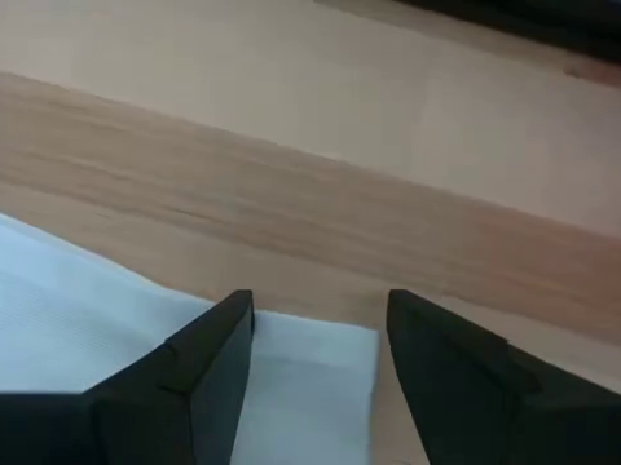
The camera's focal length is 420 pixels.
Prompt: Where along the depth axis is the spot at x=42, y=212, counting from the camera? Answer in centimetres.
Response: The camera is 10.6 centimetres from the spot at x=42, y=212.

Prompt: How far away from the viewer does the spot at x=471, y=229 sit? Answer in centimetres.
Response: Roughly 12.0 centimetres.

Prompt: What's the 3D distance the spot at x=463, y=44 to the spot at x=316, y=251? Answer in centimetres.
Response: I get 7.4 centimetres.

